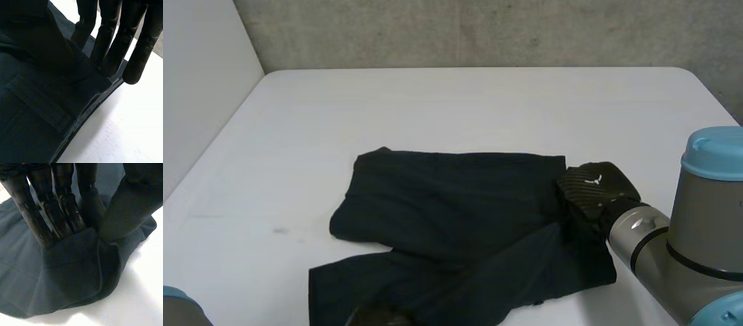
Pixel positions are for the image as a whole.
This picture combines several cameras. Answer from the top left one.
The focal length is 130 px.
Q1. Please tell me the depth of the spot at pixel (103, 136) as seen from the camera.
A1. Its depth is about 17.2 cm.

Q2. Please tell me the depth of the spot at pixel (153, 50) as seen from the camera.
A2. Its depth is about 60.4 cm.

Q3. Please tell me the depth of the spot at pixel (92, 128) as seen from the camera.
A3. Its depth is about 17.5 cm.

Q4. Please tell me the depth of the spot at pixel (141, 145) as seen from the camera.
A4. Its depth is about 18.5 cm.

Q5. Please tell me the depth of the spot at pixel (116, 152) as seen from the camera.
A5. Its depth is about 16.4 cm.

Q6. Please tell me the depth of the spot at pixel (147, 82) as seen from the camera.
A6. Its depth is about 33.0 cm.

